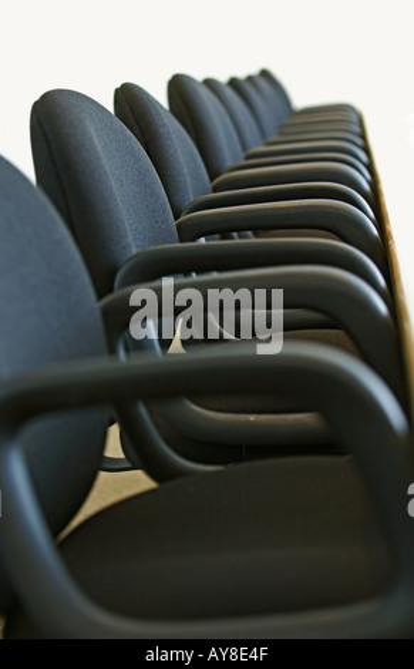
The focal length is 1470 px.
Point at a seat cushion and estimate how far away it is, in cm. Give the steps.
Position in the image: (232, 544)
Edge pixels: (10, 618), (374, 524)
Apparent size = √((374 - 10)² + (618 - 524)²) = 376 px
True size ≈ 44.5 cm
Distance from the camera = focal length × true size / apparent size = 1470 × 44.5 / 376 = 174.0 cm
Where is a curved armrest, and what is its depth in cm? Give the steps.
Position in the image: (298, 293)
Edge pixels: (107, 296), (391, 322)
Apparent size = √((391 - 107)² + (322 - 296)²) = 285 px
True size ≈ 37.5 cm
Distance from the camera = focal length × true size / apparent size = 1470 × 37.5 / 285 = 193.4 cm
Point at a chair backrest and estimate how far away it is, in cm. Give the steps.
Position in the image: (98, 182)
Edge pixels: (51, 91), (134, 252)
Apparent size = √((134 - 51)² + (252 - 91)²) = 181 px
True size ≈ 26.0 cm
Distance from the camera = focal length × true size / apparent size = 1470 × 26.0 / 181 = 211.2 cm
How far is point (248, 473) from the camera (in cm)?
191.6
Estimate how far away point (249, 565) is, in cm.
169.8
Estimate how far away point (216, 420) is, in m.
2.103
